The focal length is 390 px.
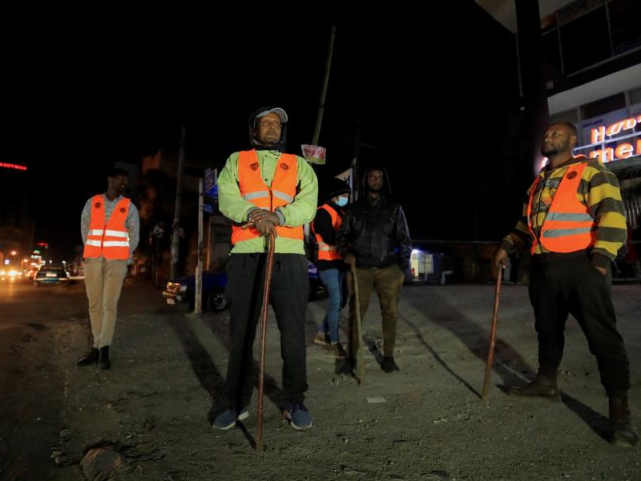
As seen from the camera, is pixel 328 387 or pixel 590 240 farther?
pixel 328 387

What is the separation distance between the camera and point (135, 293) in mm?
16603

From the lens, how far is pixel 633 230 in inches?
463

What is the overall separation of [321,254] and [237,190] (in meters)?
2.43

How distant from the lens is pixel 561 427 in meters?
2.49

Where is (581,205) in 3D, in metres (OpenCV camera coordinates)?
(1.86, -0.25, 2.78)

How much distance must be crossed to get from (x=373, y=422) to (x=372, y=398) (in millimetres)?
502

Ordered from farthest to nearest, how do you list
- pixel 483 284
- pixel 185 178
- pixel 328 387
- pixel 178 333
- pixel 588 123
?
pixel 185 178
pixel 588 123
pixel 483 284
pixel 178 333
pixel 328 387

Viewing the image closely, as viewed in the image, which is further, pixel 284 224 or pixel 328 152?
pixel 328 152

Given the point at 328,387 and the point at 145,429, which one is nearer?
the point at 145,429

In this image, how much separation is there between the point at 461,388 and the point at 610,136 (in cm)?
1634

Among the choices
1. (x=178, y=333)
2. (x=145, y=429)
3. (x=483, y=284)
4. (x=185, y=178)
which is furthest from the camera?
(x=185, y=178)

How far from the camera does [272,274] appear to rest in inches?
104

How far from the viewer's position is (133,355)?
15.3ft

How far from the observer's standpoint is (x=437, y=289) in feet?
34.5

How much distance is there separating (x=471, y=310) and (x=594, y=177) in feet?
15.6

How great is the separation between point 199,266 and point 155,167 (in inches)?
847

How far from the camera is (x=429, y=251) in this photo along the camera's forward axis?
1983cm

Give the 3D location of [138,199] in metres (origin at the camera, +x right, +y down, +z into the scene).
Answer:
(-12.39, -2.80, 26.13)

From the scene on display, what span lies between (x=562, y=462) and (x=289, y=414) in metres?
1.58

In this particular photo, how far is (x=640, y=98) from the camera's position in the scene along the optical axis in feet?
48.6

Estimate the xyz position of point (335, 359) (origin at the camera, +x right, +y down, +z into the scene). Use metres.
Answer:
(0.17, 1.37, 4.44)

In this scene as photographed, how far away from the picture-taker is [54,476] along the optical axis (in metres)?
1.96
